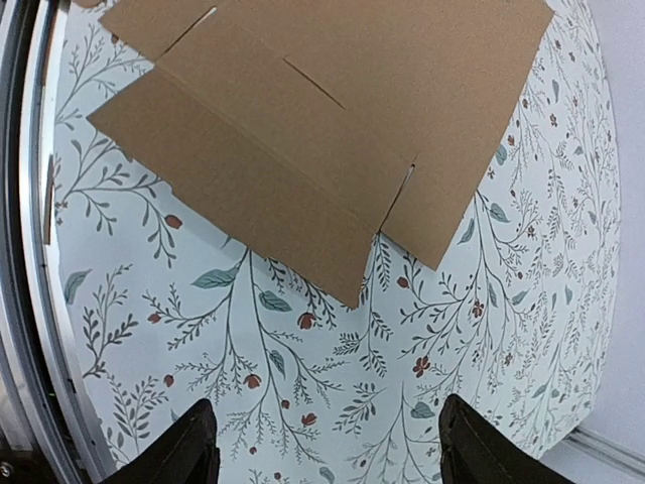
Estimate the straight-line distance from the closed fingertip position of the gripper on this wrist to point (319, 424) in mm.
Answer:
172

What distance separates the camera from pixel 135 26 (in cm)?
17.0

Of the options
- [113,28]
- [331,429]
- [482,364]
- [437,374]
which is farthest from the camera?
[482,364]

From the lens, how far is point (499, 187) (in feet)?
0.96

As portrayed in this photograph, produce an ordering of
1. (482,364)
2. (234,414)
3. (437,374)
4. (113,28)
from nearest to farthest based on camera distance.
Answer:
(113,28), (234,414), (437,374), (482,364)

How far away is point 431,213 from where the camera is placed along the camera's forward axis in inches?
10.32

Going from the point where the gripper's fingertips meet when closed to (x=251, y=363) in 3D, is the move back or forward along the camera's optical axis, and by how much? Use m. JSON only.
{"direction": "forward", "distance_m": 0.125}

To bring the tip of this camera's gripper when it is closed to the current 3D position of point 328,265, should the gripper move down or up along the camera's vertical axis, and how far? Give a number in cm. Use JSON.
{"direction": "up", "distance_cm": 3.6}

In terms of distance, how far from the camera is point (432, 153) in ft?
0.85

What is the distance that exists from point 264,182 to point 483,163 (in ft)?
0.64

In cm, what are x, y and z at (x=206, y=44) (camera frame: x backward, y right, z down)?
(-19.0, -7.6, -12.6)

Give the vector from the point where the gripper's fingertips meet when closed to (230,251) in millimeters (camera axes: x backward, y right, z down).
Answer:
(-115, -59, -46)

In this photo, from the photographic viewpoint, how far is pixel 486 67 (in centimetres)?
27.9

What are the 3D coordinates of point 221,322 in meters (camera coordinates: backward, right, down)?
(-0.209, -0.066, 0.052)

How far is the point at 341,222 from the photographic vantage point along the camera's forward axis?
0.764 feet

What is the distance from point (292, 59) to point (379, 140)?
3.33 inches

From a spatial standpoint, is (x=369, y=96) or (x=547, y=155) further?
(x=547, y=155)

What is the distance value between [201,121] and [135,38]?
0.08 metres

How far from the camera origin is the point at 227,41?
19.5cm

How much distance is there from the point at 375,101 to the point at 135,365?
0.809 ft

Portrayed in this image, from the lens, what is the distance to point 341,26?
223 mm

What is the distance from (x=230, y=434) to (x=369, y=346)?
0.404 ft

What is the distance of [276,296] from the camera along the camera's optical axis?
0.726ft

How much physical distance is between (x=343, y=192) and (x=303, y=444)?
195 millimetres

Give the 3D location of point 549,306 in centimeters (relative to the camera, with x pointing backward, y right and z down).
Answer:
(-34.3, 26.8, 7.8)

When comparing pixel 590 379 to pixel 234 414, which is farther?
pixel 590 379

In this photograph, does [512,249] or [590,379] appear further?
[590,379]
